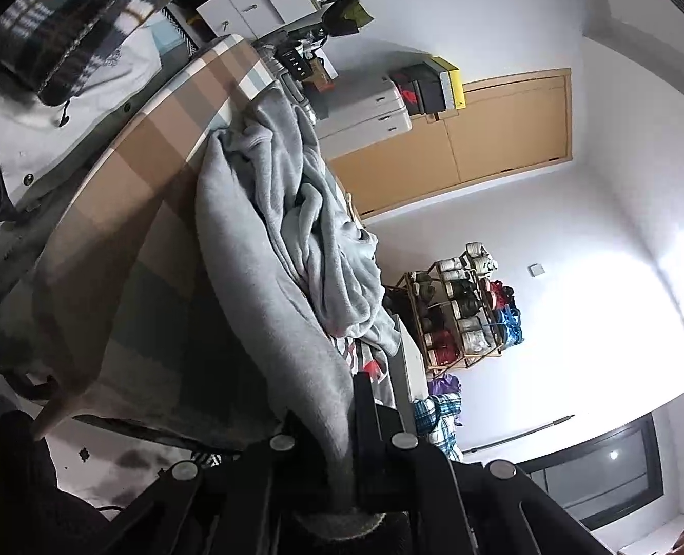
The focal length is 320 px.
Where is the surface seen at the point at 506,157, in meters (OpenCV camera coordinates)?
(1.303, -0.978, 2.150)

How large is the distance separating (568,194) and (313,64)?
212.8 cm

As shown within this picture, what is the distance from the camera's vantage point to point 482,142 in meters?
2.057

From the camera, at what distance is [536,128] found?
1898 millimetres

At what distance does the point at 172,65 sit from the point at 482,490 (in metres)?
0.537

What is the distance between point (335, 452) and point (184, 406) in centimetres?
13.5

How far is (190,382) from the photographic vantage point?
0.582ft

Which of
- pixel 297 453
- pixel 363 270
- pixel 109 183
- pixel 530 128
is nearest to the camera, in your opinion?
pixel 297 453

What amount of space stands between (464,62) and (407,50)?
0.376m

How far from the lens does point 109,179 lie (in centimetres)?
15.5

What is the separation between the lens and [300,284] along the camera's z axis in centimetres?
36.2

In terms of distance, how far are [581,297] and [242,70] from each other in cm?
208.7

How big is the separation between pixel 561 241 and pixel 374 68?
1.700 metres

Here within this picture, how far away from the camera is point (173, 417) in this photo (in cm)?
15.5

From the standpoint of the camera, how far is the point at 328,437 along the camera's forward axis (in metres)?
0.080

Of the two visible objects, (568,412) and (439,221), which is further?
(439,221)

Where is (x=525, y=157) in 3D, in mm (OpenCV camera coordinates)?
(1480, -1006, 2125)

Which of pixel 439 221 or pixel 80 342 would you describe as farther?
pixel 439 221

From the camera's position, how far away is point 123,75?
0.616 ft

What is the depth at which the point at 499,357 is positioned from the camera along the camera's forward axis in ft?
5.350

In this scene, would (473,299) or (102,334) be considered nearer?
(102,334)

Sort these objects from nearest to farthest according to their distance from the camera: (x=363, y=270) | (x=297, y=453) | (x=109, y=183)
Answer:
(x=297, y=453)
(x=109, y=183)
(x=363, y=270)

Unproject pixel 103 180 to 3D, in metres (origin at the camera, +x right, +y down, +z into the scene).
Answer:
(-0.148, -0.065, 0.150)
